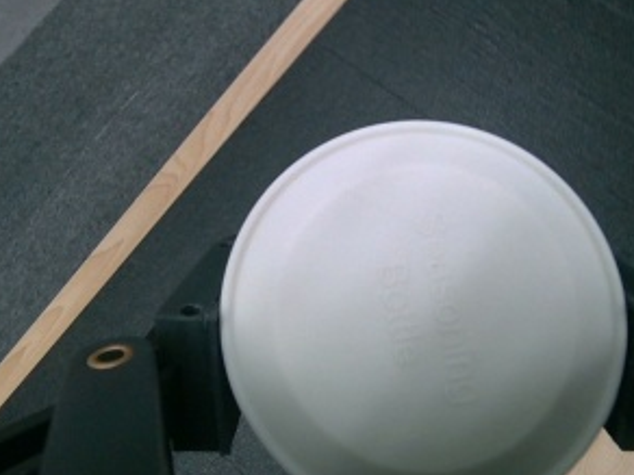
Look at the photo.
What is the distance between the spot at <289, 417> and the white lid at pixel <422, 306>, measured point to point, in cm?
roughly 2.7 cm
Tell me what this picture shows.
A round white lid with embossed lettering sits between black gripper jaws, above a dark grey surface crossed by a light wood-coloured strip.
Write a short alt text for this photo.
White round lid between black gripper jaws
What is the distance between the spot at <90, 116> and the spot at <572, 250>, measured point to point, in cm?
Looks like 143.6 cm.
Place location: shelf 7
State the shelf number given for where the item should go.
Shelf 7
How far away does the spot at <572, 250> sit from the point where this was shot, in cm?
7.5 cm, roughly.
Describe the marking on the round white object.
Raised lettering reading "Seasoning Bottle"
